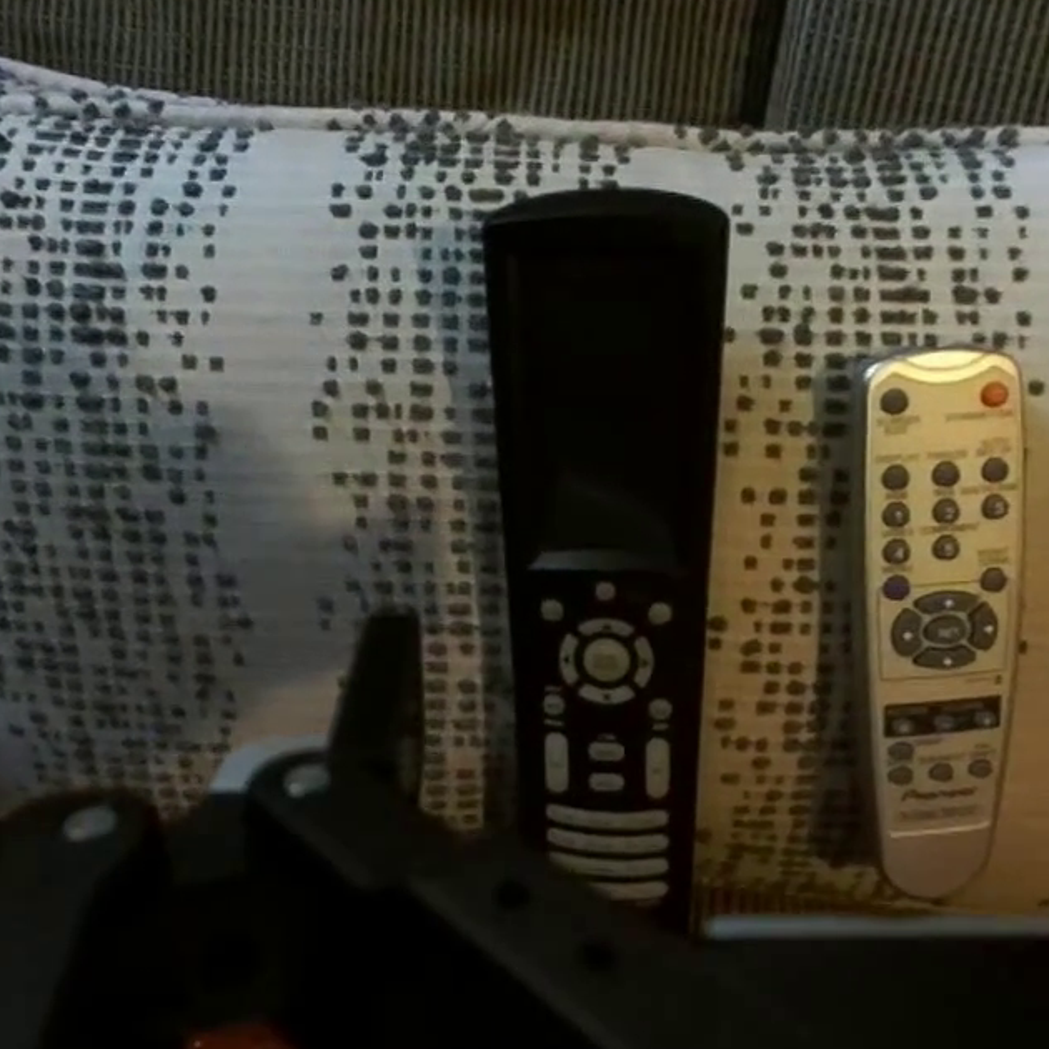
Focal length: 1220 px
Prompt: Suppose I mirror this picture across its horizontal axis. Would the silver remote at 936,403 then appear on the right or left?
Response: right

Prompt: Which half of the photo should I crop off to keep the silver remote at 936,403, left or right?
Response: left

